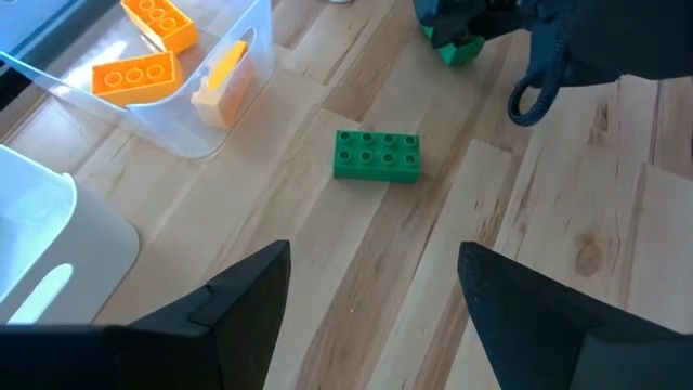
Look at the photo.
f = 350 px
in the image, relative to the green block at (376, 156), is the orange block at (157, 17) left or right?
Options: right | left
left
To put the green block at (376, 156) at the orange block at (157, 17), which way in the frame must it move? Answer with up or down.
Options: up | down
up
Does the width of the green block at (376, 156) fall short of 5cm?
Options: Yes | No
Yes
